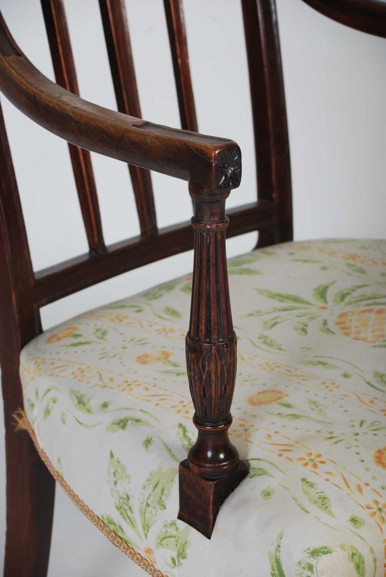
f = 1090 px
The carved rosette at column 228, row 168 and the square wooden base block at column 205, row 496 sit about 9.1 in from each other.
The distance of the fluted column at column 210, row 348 from the horizontal back rail at column 140, row 253 is about 15.1 in.
Between the square wooden base block at column 205, row 496 and the horizontal back rail at column 140, row 253, the one that comes first in depth is the square wooden base block.
